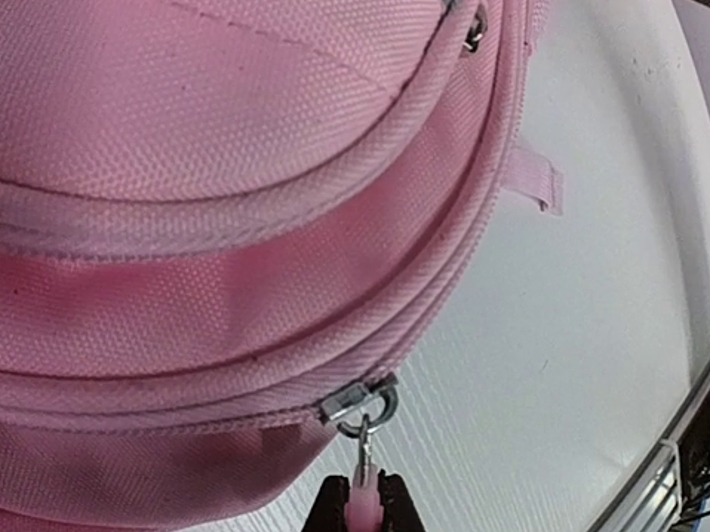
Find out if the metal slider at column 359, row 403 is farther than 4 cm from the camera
Yes
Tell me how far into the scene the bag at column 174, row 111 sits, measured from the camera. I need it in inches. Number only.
2.2
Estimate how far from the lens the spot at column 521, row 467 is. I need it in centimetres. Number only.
26.4
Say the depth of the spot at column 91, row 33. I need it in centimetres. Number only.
5.0
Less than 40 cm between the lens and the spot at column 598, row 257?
Yes
